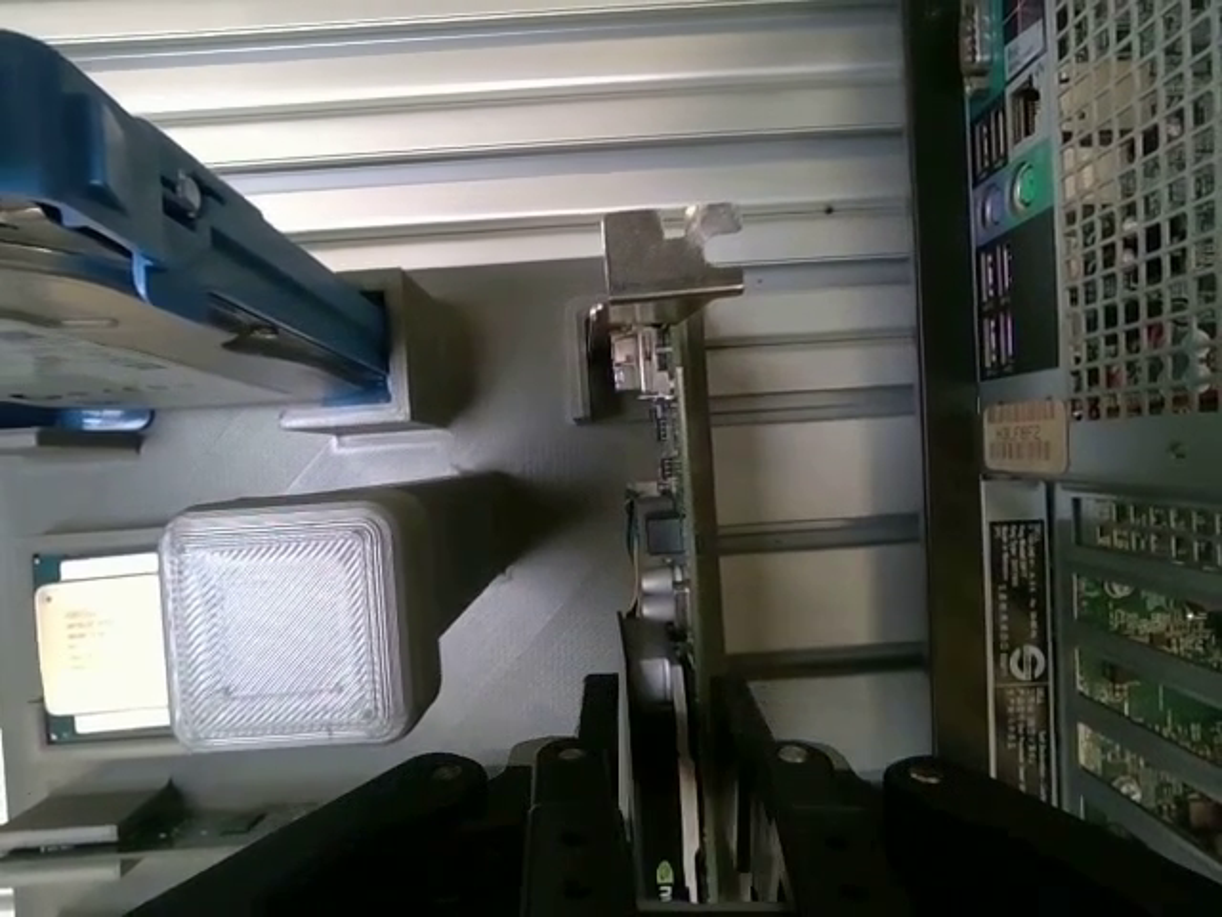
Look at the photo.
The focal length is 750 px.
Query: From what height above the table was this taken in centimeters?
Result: It's 22.4 cm up.
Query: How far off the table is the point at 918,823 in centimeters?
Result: It's 13.1 cm up.
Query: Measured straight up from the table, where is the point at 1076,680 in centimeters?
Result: It's 1.6 cm up.
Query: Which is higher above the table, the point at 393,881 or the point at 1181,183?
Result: It's the point at 393,881.
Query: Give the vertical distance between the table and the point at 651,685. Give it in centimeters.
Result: Its height is 7.6 cm.
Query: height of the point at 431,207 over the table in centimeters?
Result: Its height is 0.0 cm.
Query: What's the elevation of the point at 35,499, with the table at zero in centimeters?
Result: It's 0.0 cm up.
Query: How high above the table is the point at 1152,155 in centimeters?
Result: It's 8.7 cm up.
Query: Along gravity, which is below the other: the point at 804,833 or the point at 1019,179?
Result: The point at 1019,179 is lower.
